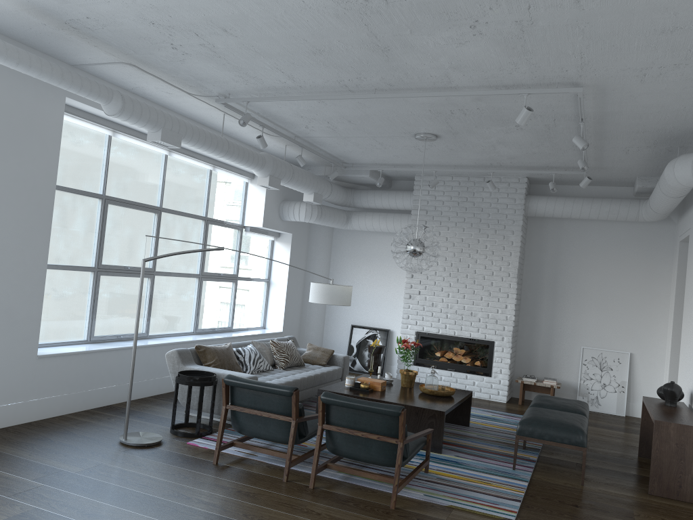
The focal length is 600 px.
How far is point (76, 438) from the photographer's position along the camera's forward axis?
5001 mm

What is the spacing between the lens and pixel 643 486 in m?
5.19

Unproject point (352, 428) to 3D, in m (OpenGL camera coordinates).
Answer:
(0.05, -1.22, -4.36)

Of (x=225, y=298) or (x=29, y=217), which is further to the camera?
(x=225, y=298)

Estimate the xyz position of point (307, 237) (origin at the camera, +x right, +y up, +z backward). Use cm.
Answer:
(-66, 38, -1012)

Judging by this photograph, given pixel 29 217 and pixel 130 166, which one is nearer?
pixel 29 217

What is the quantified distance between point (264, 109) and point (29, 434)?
12.3 ft

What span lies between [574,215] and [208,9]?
617 centimetres

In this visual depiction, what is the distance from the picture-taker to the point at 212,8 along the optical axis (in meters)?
3.94

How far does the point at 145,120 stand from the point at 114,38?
0.89m

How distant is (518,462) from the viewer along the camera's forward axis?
18.1 ft

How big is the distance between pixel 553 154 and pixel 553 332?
2.99 metres

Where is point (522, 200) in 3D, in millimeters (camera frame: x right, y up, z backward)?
(2503, 844, -8554)

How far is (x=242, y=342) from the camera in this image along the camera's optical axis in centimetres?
701

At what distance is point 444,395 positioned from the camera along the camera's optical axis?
624 cm

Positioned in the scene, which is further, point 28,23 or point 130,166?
point 130,166

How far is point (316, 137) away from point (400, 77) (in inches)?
103

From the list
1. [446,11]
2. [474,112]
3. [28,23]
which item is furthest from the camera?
[474,112]

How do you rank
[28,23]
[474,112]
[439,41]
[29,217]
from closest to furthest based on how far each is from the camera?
1. [439,41]
2. [28,23]
3. [29,217]
4. [474,112]

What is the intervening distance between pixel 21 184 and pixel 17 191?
0.08m

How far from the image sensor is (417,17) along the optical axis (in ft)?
12.4

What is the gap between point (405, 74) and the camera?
15.9 ft

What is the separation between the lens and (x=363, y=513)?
399 cm
